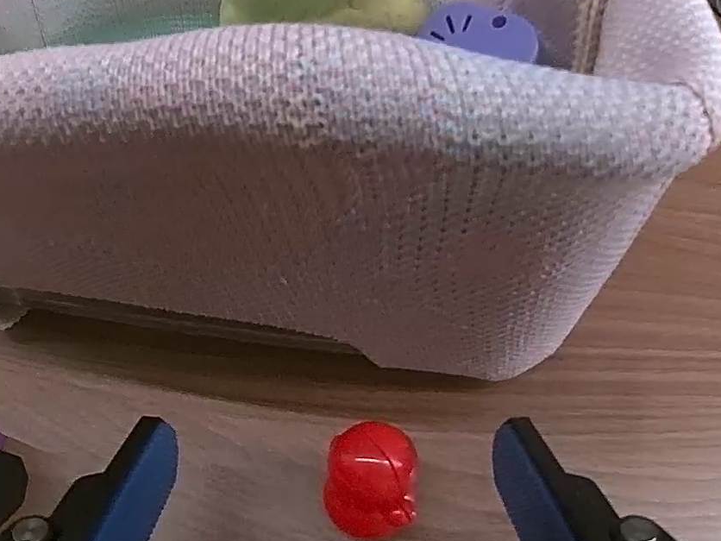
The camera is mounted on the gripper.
**Question:** Let me know the depth of the purple toy at (x=481, y=30). (Unit: cm)
**Answer:** 12.8 cm

**Question:** Could you tell me the width of the small red toy at (x=372, y=462), in cm?
**Answer:** 2.0 cm

